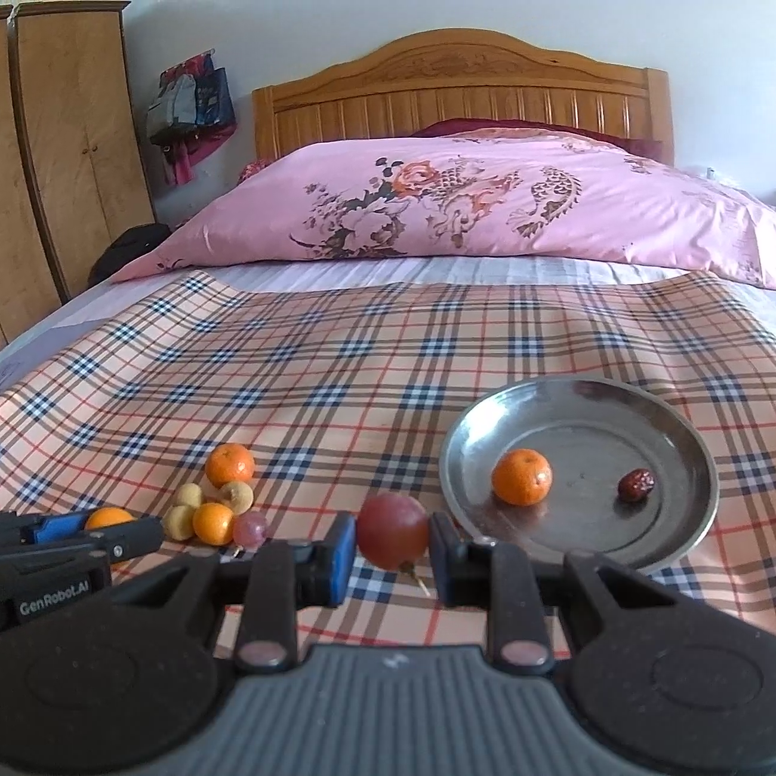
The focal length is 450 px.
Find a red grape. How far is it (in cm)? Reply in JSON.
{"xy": [394, 530], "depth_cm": 13.2}
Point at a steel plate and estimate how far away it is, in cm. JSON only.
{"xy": [691, 518], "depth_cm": 24.9}
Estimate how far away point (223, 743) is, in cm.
3.8
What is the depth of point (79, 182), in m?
1.524
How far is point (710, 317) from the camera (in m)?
0.454
